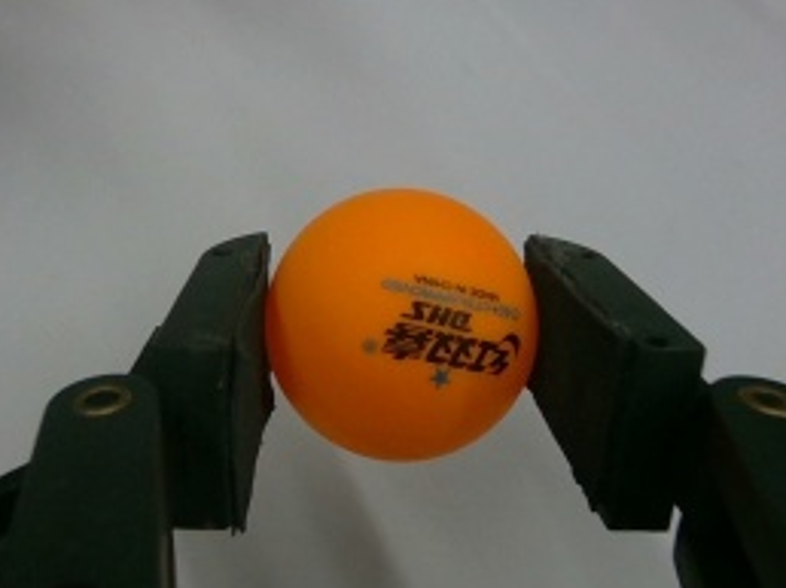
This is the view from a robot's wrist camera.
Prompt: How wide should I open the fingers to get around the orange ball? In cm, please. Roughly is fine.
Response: The width of the orange ball is 3 cm.

